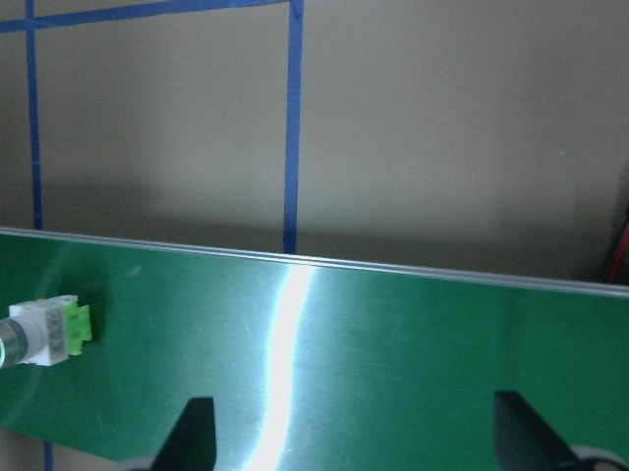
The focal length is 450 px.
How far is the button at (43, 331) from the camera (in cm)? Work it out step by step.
Physical size ≈ 4.2 cm
Opposite edges: (40, 300), (47, 366)
Size in pixels = √((47 - 40)² + (366 - 300)²) = 66 px
Distance = focal length · physical size / size in pixels = 450 · 4.2 / 66 = 28.6 cm
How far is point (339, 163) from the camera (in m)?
0.310
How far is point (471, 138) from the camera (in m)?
0.282
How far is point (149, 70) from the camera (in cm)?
34.8
